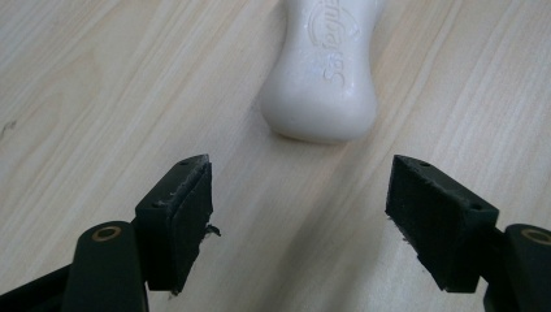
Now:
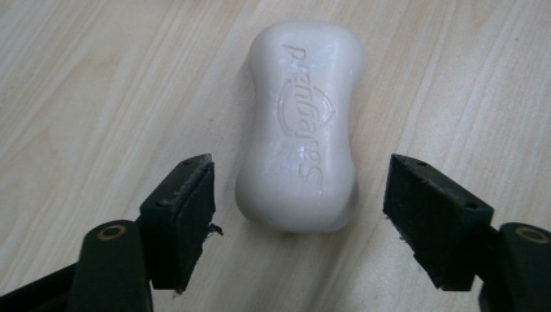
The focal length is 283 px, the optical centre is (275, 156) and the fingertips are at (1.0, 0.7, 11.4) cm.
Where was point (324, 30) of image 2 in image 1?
out of view
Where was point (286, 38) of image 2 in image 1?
out of view
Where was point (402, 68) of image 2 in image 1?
[420, 21]
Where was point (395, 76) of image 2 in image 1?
[414, 28]
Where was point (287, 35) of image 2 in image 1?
out of view
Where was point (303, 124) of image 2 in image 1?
[330, 37]
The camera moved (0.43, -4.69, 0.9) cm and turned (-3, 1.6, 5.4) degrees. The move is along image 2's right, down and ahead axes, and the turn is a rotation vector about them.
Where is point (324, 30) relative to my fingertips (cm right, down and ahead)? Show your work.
Same point in image 1: out of view, so can't triangulate
Estimated depth: about 11.9 cm
Right of the camera = (x - centre x) * depth / focal length = (324 - 275) * 11.9 / 283 = 2.1 cm
Down from the camera = (y - centre y) * depth / focal length = (30 - 156) * 11.9 / 283 = -5.3 cm
From the fingertips = (right, down, depth) - fingertips = (2.1, -5.3, 11.9) - (1.0, 0.7, 11.4) = (1.1, -6.0, 0.5) cm
Would the fingertips close on that exact spot? no
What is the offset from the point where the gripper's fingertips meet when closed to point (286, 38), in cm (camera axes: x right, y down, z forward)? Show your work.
Same point in image 1: out of view, so can't triangulate
Estimated depth: about 11.9 cm
Right of the camera = (x - centre x) * depth / focal length = (286 - 275) * 11.9 / 283 = 0.5 cm
Down from the camera = (y - centre y) * depth / focal length = (38 - 156) * 11.9 / 283 = -5.0 cm
From the fingertips = (right, down, depth) - fingertips = (0.5, -5.0, 11.9) - (1.0, 0.7, 11.4) = (-0.5, -5.7, 0.5) cm
Would the fingertips close on that exact spot? no
